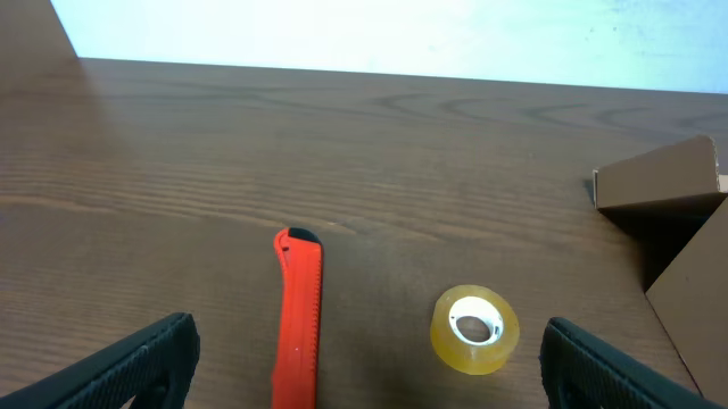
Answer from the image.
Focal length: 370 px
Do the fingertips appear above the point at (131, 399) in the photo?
yes
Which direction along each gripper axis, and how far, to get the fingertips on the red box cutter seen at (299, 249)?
2.0 inches to the left, then 3.2 inches down, then 6.6 inches forward
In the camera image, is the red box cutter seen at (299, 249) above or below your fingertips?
above
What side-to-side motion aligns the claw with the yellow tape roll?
2.6 inches to the right
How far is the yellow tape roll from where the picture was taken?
8.7 inches
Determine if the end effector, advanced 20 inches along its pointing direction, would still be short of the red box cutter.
no
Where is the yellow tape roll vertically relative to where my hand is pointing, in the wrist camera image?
4.3 inches down
